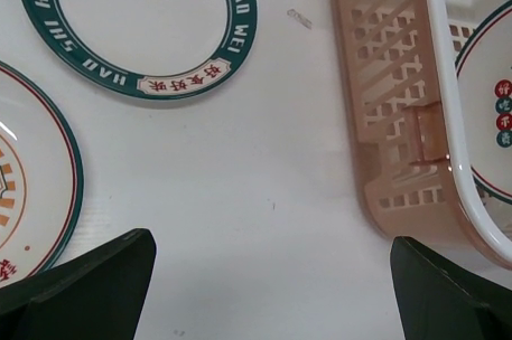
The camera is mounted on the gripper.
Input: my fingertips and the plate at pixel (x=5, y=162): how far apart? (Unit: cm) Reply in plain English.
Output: approx 27.1 cm
